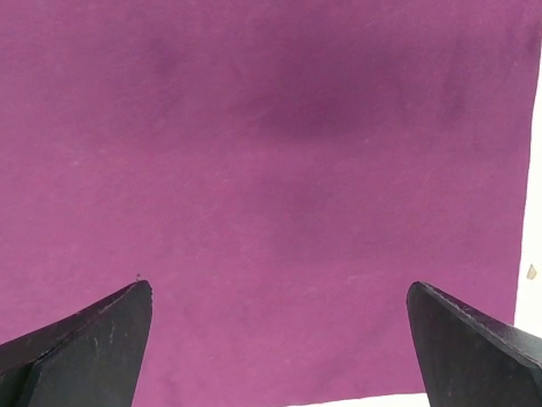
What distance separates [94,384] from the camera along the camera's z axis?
4.04 inches

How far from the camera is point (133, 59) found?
0.176 meters

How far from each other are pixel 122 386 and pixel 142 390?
0.673 ft

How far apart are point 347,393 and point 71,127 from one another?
23.2cm

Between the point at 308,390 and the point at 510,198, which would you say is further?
the point at 308,390

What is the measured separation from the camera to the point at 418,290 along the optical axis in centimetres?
13.5

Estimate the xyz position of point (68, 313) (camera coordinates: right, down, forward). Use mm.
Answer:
(-118, 64, 261)

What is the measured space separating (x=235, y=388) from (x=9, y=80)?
8.67 inches

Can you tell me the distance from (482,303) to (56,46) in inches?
9.25

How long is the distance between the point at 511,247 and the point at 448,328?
12.9cm

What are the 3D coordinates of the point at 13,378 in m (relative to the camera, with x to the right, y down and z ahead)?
(-0.042, 0.029, 0.073)

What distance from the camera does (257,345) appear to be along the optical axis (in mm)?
269

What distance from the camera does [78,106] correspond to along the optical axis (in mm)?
187

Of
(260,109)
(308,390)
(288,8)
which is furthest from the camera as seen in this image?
(308,390)

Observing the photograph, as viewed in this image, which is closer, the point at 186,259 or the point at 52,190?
the point at 52,190

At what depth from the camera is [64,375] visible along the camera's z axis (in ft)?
0.291

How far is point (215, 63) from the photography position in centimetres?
17.5

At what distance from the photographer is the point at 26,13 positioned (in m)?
0.169

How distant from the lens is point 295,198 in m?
0.207

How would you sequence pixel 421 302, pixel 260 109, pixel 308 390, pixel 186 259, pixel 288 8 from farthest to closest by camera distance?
1. pixel 308 390
2. pixel 186 259
3. pixel 260 109
4. pixel 288 8
5. pixel 421 302

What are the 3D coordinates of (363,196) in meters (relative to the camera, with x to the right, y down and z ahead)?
(0.042, -0.003, 0.204)

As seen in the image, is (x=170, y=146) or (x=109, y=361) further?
(x=170, y=146)

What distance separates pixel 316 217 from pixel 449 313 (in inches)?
4.24
